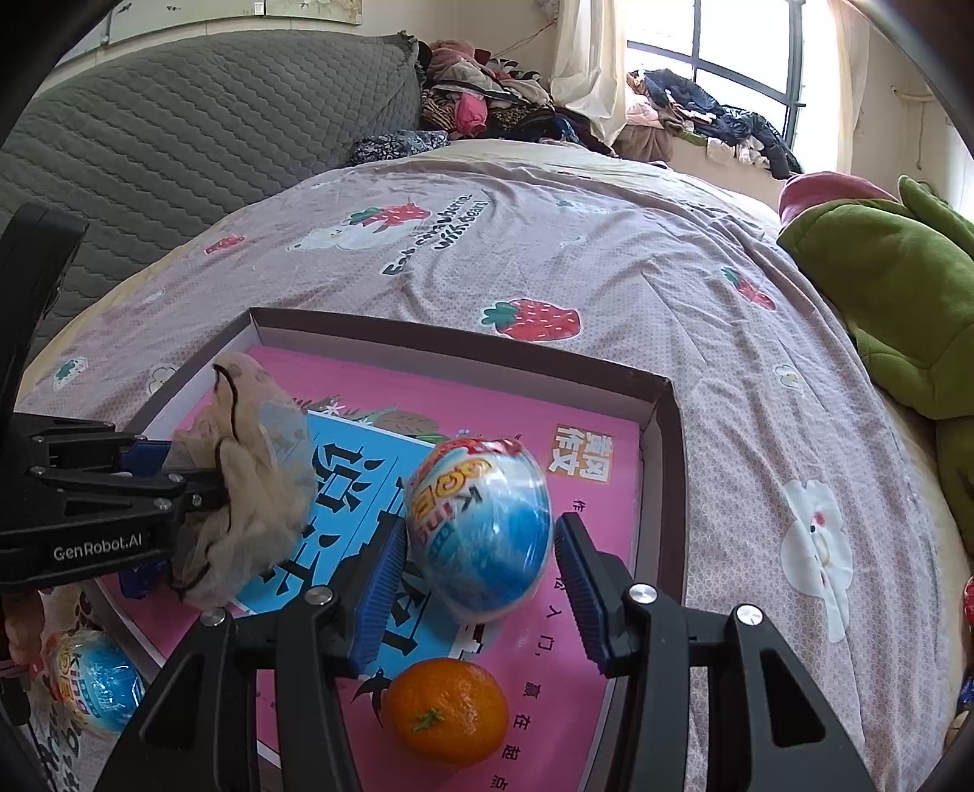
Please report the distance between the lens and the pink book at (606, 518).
~15.8 cm
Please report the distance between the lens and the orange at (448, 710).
~8.1 cm
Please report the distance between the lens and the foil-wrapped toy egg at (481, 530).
~9.7 cm
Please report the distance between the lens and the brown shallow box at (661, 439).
~17.3 cm
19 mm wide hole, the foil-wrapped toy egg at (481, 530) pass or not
No
